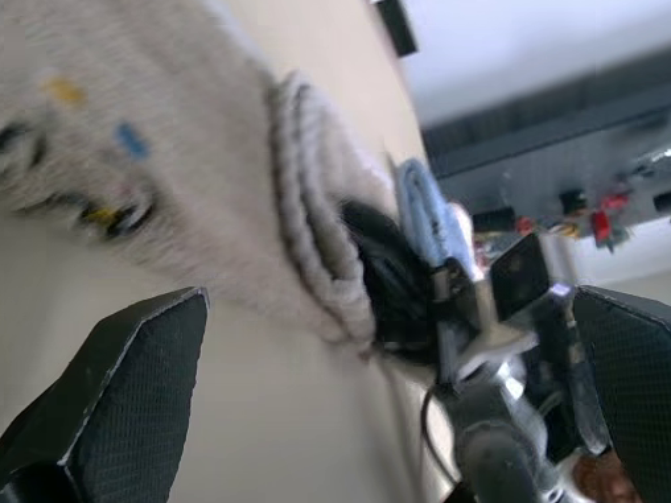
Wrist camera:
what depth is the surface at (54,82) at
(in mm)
Approx. 110 mm
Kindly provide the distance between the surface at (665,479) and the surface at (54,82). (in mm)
Approx. 132 mm
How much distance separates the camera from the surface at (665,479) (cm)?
Approx. 7 cm
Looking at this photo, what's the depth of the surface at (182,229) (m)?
Approx. 0.14 m
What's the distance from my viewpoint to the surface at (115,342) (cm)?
Approx. 7 cm
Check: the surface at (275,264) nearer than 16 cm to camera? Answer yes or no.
No
